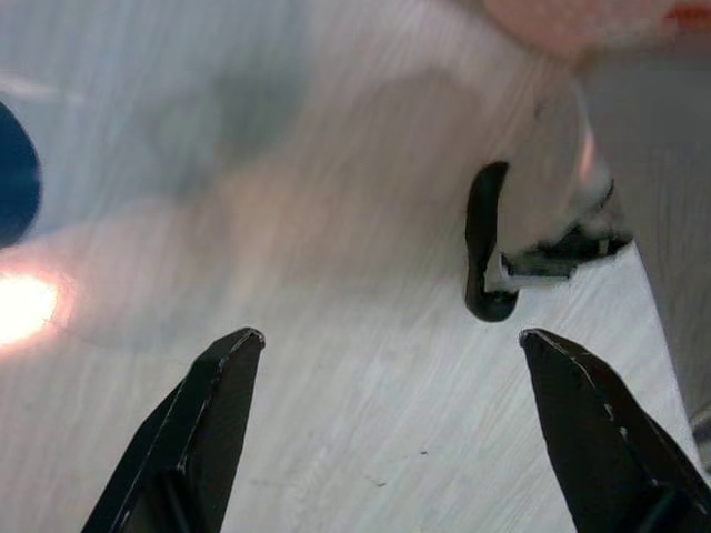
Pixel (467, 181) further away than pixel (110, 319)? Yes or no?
no
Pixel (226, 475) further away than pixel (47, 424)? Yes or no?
no
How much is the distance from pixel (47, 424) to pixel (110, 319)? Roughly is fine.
231mm
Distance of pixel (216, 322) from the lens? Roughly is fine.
609mm
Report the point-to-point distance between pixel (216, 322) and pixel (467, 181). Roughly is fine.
371mm
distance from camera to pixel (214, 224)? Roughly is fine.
570mm
